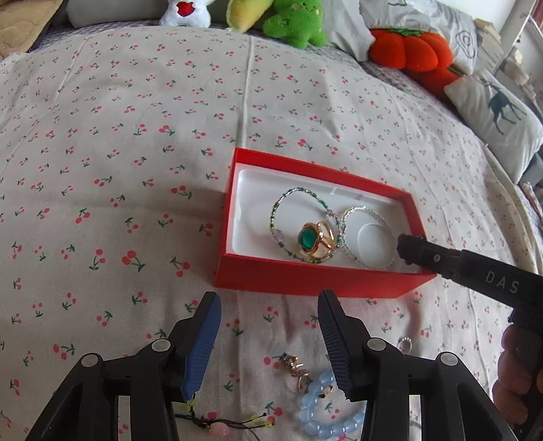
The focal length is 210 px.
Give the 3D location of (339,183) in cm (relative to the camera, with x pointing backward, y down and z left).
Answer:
(-21.6, -4.0, -6.1)

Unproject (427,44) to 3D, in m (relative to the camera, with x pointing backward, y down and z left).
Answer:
(-0.516, -0.588, -0.498)

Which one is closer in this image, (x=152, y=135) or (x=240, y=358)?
(x=240, y=358)

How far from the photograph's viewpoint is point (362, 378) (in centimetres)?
6.0

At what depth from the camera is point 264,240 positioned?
17.2 cm

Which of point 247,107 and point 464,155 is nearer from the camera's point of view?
point 247,107

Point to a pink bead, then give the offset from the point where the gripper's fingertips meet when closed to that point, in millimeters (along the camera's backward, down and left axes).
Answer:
(218, 426), offset (7, 97, 35)

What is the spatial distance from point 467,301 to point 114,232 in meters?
0.393

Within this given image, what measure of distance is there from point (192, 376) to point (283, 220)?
132mm

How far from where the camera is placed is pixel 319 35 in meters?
0.470

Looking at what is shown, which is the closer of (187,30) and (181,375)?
(181,375)

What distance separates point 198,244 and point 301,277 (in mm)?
86

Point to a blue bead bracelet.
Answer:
[319,414]

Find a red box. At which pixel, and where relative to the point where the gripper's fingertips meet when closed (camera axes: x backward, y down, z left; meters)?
(305, 281), offset (-0.038, 0.002, -0.023)

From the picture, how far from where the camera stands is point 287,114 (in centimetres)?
31.6

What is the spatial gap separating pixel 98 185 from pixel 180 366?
194mm

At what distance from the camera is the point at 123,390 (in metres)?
0.057

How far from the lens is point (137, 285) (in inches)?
6.15

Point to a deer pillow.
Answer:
[499,112]

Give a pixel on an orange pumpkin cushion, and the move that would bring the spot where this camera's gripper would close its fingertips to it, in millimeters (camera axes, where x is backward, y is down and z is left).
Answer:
(411, 47), offset (-407, -605, -439)

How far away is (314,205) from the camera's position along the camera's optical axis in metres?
0.201

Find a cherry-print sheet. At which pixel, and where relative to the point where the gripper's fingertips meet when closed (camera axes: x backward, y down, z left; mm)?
(118, 169), offset (-71, -91, 146)

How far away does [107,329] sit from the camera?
0.134 m
